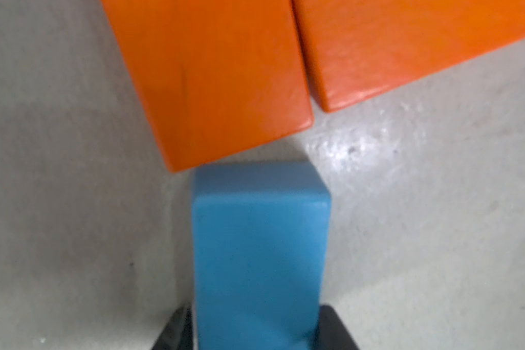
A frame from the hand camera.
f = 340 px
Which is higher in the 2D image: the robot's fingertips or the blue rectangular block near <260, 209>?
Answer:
the blue rectangular block near <260, 209>
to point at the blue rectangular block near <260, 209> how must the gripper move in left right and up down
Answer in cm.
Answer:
left: 0.0 / up: 4.2
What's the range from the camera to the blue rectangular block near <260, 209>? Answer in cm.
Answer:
7.2
